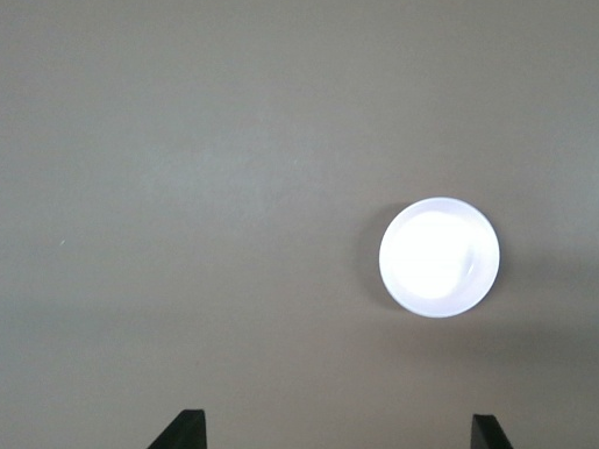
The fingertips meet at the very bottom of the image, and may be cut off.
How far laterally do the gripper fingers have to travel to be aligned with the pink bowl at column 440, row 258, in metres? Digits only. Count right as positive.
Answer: 0.088
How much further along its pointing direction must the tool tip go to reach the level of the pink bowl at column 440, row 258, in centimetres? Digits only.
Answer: 32.8
